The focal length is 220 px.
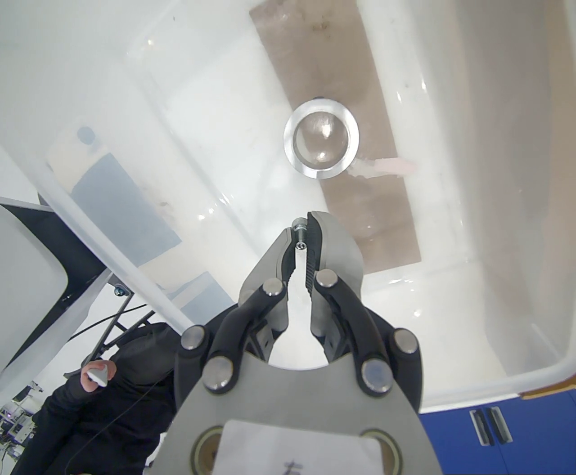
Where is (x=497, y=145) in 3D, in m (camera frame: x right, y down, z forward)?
(0.134, -0.053, 0.138)

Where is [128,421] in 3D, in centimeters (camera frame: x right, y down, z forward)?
(-58.7, 68.5, 67.7)

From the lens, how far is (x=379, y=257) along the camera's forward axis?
0.646 feet

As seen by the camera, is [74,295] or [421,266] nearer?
[421,266]

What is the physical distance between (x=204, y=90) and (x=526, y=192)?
24.2cm

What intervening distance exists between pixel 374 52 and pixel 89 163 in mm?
248

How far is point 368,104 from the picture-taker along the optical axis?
0.466 feet

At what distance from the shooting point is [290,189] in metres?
0.177

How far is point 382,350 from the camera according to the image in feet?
0.209

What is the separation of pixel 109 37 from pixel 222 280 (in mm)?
217

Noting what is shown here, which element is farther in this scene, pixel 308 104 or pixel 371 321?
pixel 308 104

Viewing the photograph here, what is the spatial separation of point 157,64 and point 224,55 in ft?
0.167

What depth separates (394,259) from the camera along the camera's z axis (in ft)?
0.643

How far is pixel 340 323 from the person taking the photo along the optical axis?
7.7 centimetres

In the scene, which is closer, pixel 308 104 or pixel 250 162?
pixel 308 104

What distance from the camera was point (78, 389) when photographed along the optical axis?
60.0cm

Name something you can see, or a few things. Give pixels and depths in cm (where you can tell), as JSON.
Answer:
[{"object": "small bolt", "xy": [299, 225], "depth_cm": 12.7}, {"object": "metal ring", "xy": [321, 139]}, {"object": "clear bin", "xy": [495, 315]}]

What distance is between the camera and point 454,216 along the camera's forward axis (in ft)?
0.556
